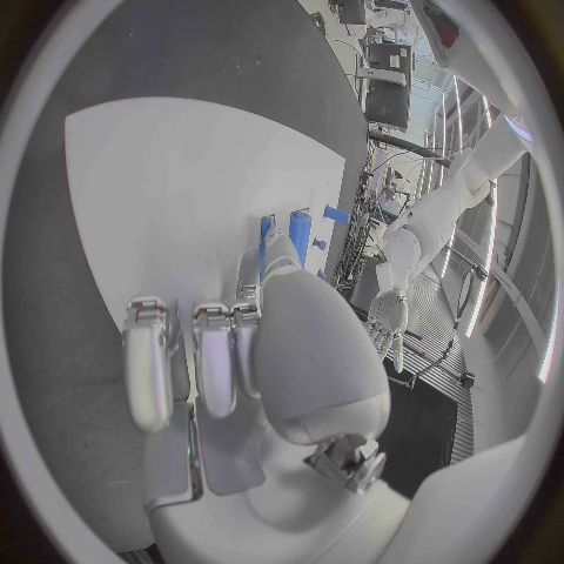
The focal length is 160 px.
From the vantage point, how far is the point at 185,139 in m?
0.065

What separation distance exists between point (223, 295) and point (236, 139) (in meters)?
0.100

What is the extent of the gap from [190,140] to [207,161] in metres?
0.015

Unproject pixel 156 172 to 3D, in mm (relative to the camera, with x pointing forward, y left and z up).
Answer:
(61, 61, 45)

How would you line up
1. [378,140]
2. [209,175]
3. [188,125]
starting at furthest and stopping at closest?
1. [378,140]
2. [209,175]
3. [188,125]

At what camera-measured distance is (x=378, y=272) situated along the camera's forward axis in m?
0.286

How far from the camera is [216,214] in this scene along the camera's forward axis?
0.101 meters

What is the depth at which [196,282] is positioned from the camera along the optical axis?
0.349 feet

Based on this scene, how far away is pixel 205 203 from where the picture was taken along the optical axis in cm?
9.1

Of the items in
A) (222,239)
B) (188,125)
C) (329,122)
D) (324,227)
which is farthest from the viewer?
(324,227)

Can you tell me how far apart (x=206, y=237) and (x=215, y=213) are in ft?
0.049

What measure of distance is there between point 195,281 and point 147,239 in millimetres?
43

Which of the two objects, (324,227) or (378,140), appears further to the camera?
(378,140)

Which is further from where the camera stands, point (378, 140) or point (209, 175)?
point (378, 140)

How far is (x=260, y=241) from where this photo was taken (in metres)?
0.146

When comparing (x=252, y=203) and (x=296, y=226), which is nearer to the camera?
(x=252, y=203)

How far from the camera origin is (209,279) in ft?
0.377

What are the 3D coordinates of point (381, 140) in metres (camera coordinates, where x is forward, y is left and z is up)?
(0.429, -0.398, 0.428)

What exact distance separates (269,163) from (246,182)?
3.0 cm

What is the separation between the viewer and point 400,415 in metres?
0.692

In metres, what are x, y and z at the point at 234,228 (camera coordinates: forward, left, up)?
(0.118, 0.032, 0.033)

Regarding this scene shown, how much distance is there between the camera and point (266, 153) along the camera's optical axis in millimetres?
116

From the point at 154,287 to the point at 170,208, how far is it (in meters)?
0.040
